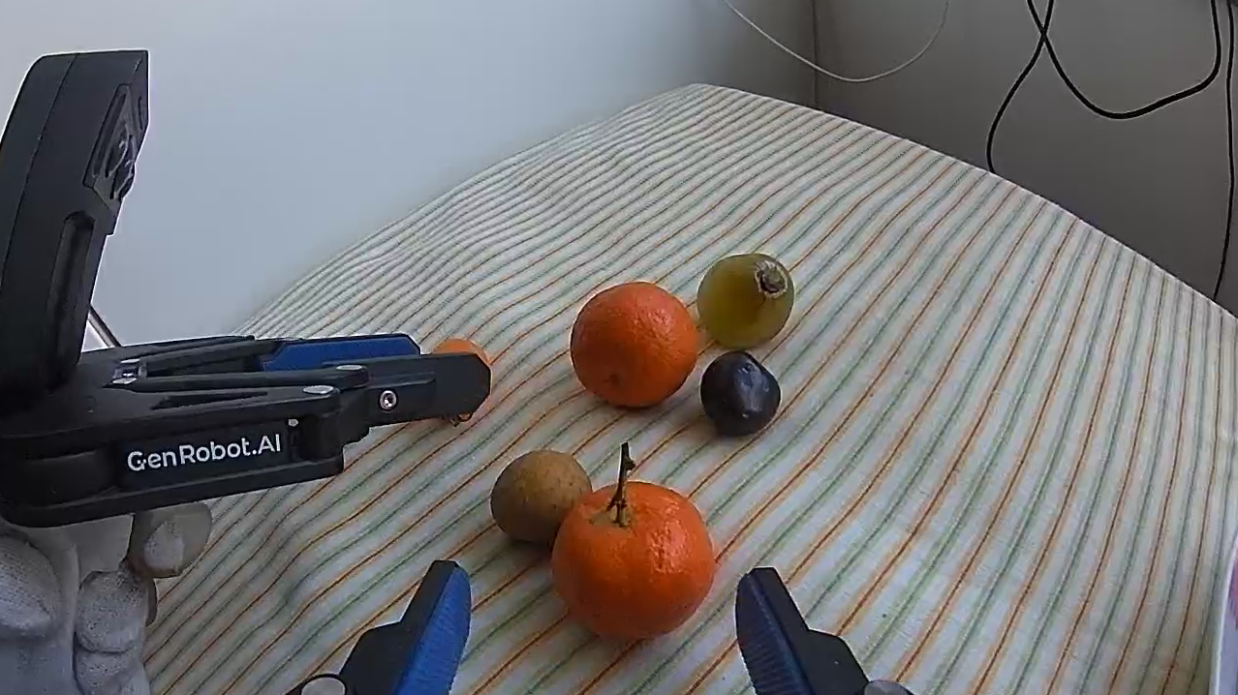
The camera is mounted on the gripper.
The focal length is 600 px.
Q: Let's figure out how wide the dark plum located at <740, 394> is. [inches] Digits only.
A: 0.9
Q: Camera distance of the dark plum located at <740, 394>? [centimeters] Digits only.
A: 16.8
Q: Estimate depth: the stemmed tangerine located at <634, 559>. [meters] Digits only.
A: 0.123
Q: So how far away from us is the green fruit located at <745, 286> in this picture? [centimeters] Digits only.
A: 18.5
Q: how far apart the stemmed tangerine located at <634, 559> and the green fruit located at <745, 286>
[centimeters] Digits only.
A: 10.4
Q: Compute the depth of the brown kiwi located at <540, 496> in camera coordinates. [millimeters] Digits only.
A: 151
